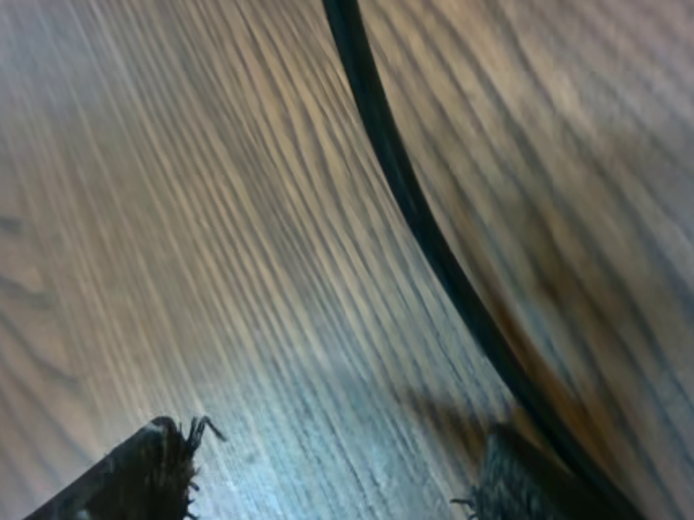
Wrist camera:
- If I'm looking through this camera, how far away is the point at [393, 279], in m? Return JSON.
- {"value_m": 0.129}
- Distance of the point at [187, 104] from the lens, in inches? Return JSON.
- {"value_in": 6.2}
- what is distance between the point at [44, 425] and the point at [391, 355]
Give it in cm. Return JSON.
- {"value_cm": 12.3}
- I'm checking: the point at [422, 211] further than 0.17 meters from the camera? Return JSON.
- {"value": false}
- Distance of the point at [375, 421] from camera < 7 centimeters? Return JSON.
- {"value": false}
